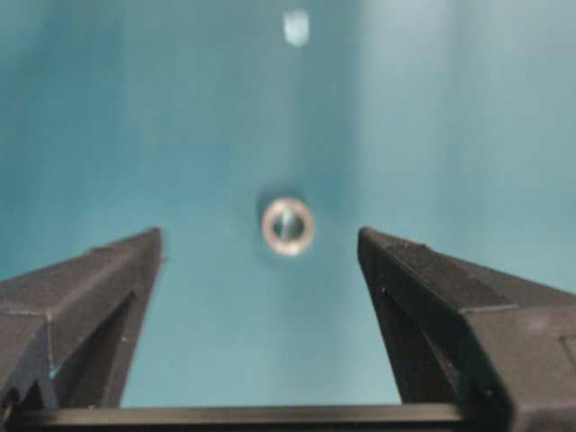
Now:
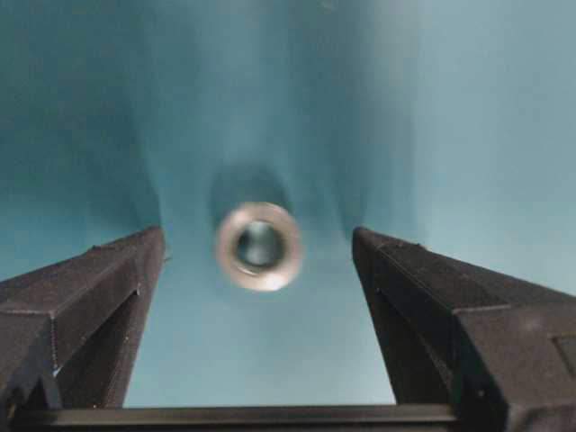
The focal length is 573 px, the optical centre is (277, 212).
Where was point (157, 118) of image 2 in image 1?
[232, 150]
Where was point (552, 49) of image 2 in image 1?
[471, 118]
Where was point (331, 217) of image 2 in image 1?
[336, 214]
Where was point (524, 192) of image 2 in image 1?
[456, 203]
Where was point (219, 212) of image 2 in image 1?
[267, 208]
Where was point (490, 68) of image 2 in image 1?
[434, 128]
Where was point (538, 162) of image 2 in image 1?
[465, 185]
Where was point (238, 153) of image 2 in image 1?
[280, 173]
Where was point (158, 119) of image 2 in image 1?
[232, 151]
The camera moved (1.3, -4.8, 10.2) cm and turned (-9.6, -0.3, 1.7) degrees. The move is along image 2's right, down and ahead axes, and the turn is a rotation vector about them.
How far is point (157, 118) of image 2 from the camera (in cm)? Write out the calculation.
Same point in image 1: (232, 150)
Lens distortion: small
Corrected for the turn = (232, 150) rotated by (9.6, 0.3, -1.7) degrees = (230, 52)
Shift in x = 230 - 157 = 73 px
Pixels from centre = 230 - 277 = -47 px
Depth = (focal length × move right - pixels from centre × move ahead) / shift = (573 × 1.3 - (-47) × 10.2) / 73 = (744.9 - (-479.4)) / 73 = 1224.3 / 73 = 16.8 cm
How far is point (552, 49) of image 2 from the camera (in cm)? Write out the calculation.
Same point in image 1: (471, 118)
Lens distortion: small
Corrected for the turn = (471, 118) rotated by (9.6, 0.3, -1.7) degrees = (479, 9)
Shift in x = 479 - 552 = -73 px
Pixels from centre = 479 - 277 = 202 px
Depth = (focal length × move right - pixels from centre × move ahead) / shift = (573 × 1.3 - 202 × 10.2) / (-73) = (744.9 - 2060.4) / (-73) = -1315.5 / (-73) = 18.0 cm
